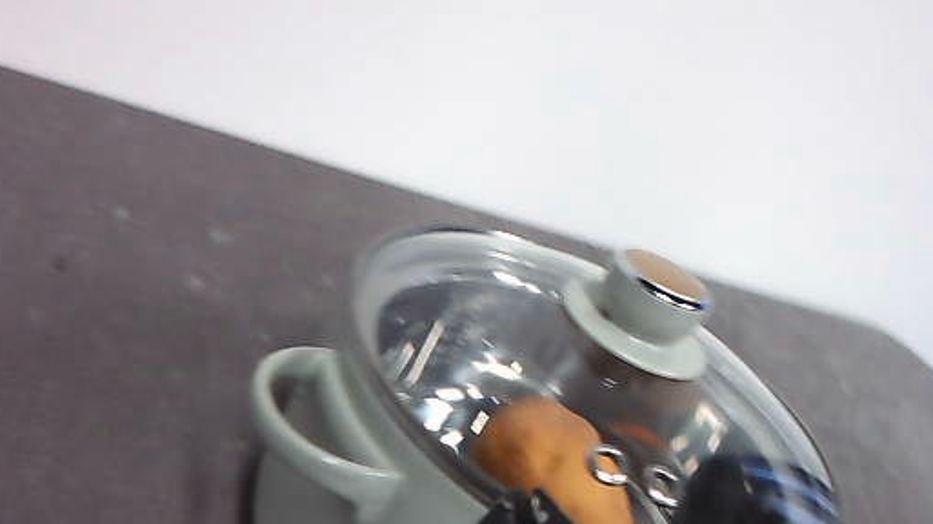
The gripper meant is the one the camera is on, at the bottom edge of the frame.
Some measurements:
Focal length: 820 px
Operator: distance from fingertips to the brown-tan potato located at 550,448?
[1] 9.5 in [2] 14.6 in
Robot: [1]
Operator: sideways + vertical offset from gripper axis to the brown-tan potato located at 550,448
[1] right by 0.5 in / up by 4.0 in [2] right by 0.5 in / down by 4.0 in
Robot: [2]
